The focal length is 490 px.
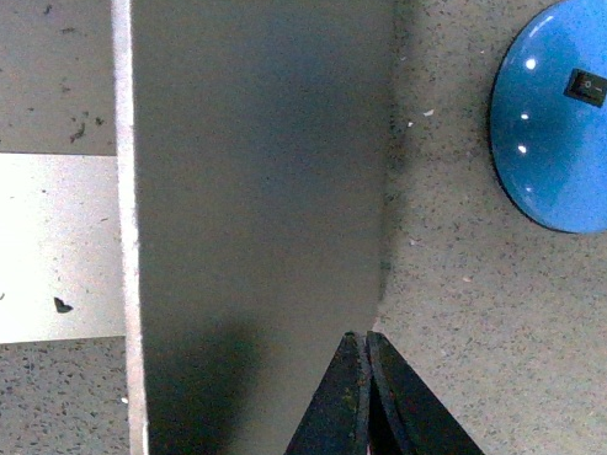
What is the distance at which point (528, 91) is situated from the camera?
0.264 meters

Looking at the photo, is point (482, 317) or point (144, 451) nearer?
point (144, 451)

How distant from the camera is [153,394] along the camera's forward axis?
0.070m

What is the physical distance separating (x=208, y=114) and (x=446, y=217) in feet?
0.739

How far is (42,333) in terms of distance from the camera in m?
0.223

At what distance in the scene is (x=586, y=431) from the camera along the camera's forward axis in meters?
0.339

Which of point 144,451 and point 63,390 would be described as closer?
point 144,451

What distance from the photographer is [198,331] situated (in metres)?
0.079

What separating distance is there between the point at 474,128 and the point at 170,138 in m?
0.242

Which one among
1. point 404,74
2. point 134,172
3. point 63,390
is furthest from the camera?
point 404,74

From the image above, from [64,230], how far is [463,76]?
219mm

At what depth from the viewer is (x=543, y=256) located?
30.4 centimetres

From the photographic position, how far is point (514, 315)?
1.000 feet

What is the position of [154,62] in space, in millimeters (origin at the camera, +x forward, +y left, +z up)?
(65, 20, 22)

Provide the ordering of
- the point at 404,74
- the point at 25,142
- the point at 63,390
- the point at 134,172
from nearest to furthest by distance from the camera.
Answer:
the point at 134,172, the point at 25,142, the point at 63,390, the point at 404,74

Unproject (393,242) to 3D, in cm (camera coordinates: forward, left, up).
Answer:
(27.2, -5.0, -0.9)

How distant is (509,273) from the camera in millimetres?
299

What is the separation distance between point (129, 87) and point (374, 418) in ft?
0.219

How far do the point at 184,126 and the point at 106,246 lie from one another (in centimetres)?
17.3

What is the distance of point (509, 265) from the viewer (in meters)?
0.298

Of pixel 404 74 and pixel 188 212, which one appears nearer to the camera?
pixel 188 212

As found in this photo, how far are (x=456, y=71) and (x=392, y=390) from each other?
0.231 metres

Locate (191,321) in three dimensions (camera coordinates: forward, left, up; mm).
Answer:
(77, 18, -15)
